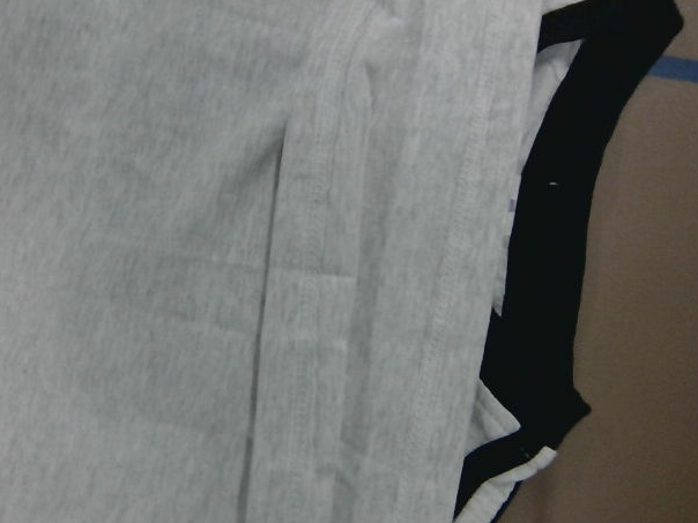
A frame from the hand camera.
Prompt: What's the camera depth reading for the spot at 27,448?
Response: 20.3 cm

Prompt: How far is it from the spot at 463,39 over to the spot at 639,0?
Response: 7.3 cm

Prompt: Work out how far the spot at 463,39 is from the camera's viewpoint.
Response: 22.0 cm

